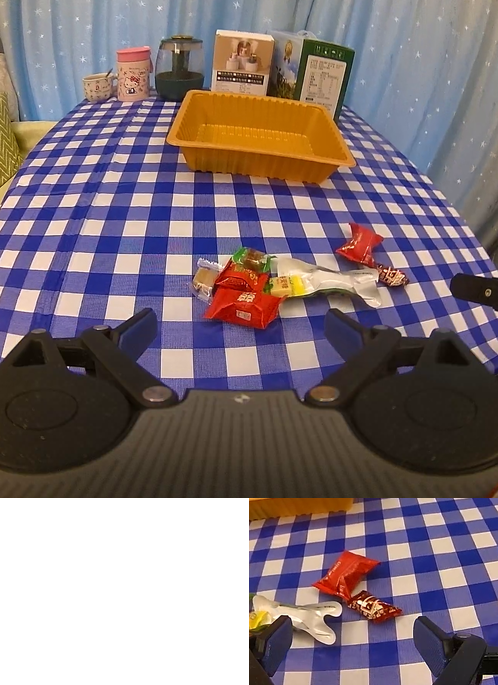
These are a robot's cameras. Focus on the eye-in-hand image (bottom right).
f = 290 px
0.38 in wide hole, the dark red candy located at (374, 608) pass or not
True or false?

false

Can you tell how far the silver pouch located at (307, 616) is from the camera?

About 11.1 in from the camera.

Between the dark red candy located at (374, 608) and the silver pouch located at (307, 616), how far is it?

Approximately 2.7 in.

